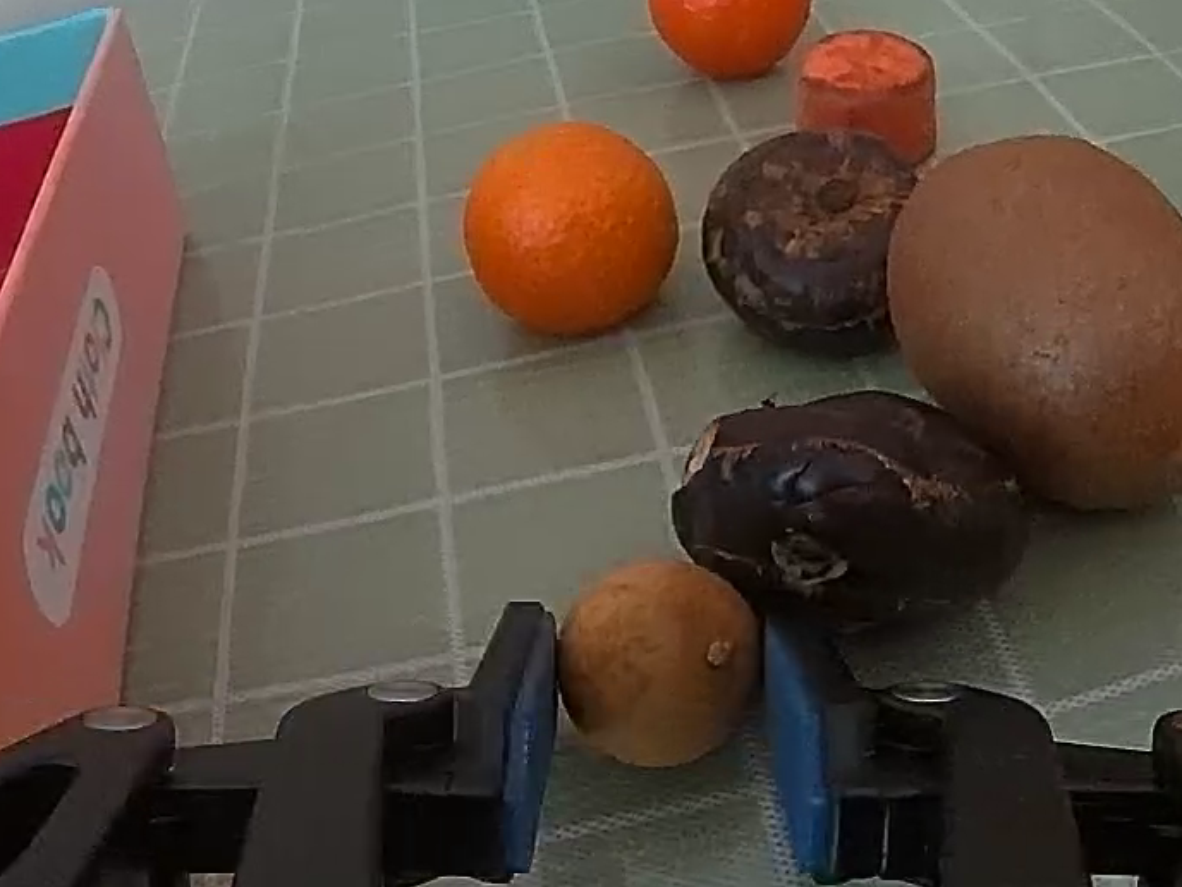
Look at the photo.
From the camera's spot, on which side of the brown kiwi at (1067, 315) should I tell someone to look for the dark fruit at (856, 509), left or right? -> Left
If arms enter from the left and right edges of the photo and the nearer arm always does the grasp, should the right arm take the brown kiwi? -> Yes
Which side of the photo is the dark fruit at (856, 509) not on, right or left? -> Left
